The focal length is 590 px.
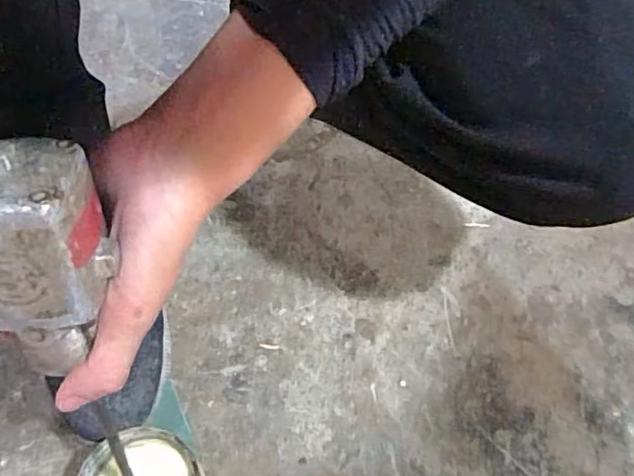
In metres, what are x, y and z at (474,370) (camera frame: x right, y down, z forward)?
(0.128, 0.108, 0.473)

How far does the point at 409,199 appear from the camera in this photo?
0.56 m

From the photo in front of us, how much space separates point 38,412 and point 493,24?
41.0 cm

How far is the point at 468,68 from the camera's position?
0.32 meters

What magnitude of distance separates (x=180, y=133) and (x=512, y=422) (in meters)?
0.34

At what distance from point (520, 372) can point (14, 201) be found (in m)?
0.40

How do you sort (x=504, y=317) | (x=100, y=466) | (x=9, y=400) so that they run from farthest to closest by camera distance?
(x=504, y=317)
(x=9, y=400)
(x=100, y=466)

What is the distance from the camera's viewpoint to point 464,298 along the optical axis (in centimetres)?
50.9

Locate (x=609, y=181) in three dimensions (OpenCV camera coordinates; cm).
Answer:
(15.2, -2.9, 30.9)

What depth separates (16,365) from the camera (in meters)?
0.46

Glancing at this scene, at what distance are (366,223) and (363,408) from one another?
173mm

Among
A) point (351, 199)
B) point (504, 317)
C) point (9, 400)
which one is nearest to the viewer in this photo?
point (9, 400)

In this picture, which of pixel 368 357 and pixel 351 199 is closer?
pixel 368 357

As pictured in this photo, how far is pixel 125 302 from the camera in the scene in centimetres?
25.6

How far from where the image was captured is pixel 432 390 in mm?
464

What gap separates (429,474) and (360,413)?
0.222 ft

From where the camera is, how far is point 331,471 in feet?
1.40

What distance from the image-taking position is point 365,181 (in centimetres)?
57.1

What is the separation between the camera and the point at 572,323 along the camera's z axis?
0.50 meters

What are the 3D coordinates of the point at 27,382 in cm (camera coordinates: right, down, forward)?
(-22.7, 11.3, 45.0)

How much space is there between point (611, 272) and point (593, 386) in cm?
11.2

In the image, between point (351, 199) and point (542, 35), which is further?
point (351, 199)

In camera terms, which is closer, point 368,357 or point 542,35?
point 542,35
